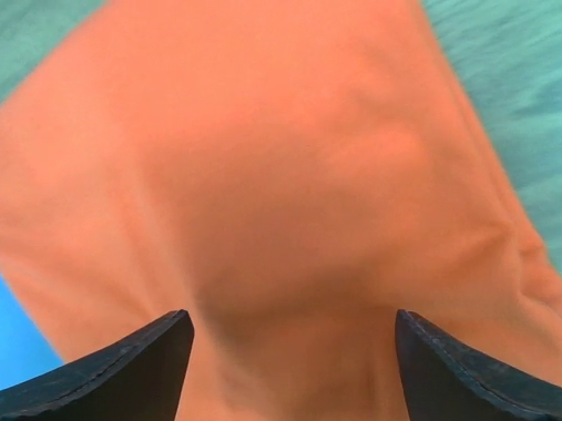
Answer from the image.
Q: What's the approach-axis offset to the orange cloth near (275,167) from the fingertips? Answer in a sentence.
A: The forward distance from the fingertips along the approach axis to the orange cloth near (275,167) is 53 mm.
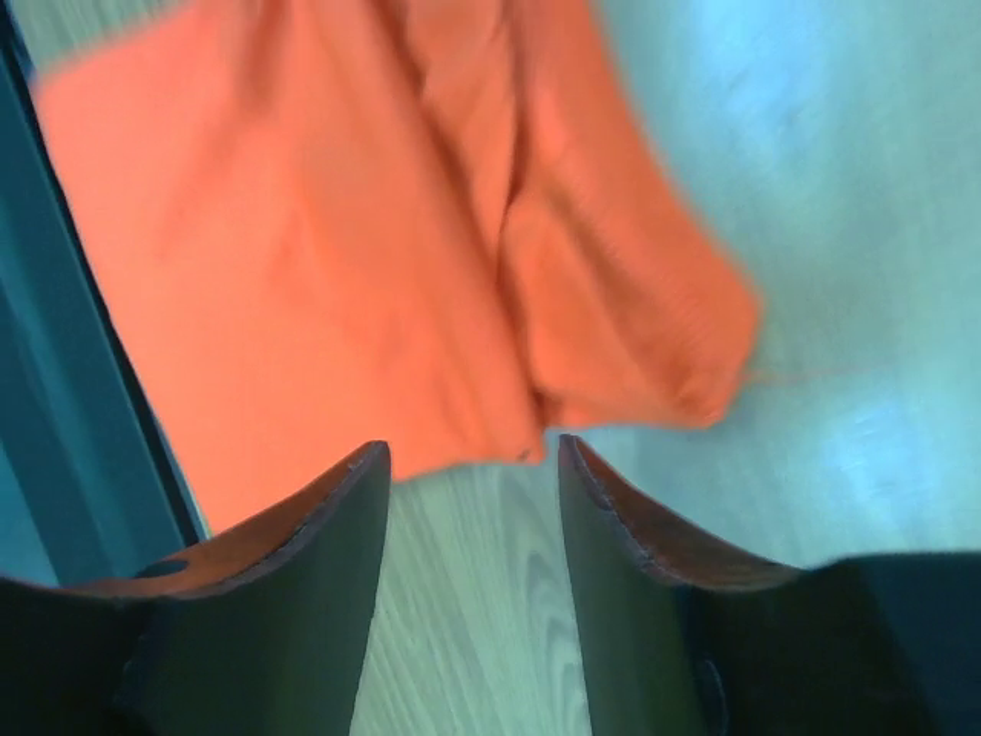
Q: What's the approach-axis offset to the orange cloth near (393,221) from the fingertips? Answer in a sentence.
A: The forward distance from the fingertips along the approach axis to the orange cloth near (393,221) is 96 mm.
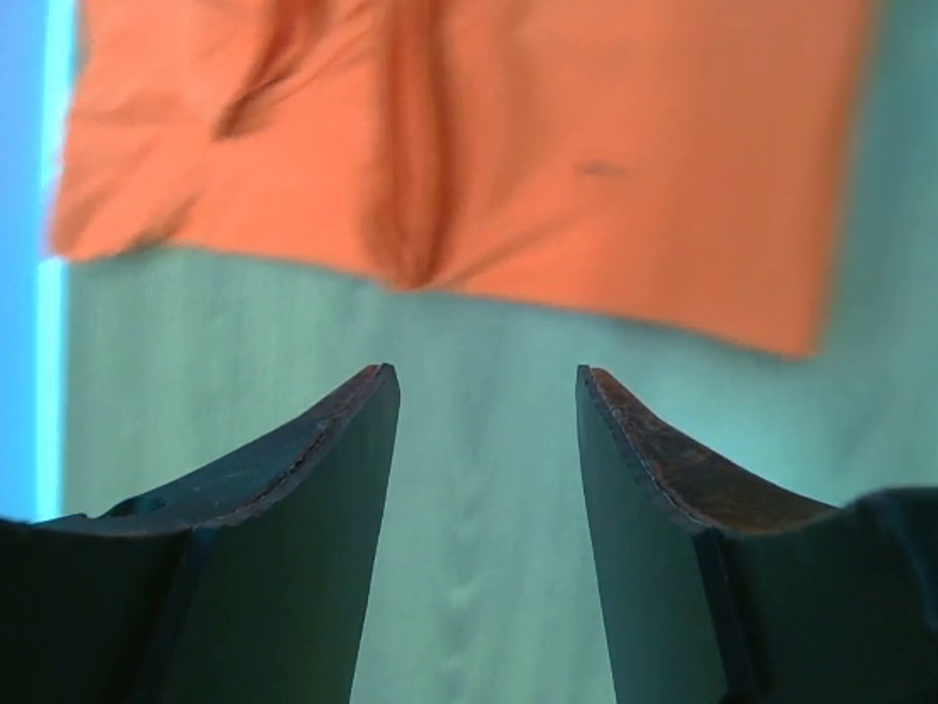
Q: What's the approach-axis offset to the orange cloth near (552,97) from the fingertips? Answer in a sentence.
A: The forward distance from the fingertips along the approach axis to the orange cloth near (552,97) is 148 mm.
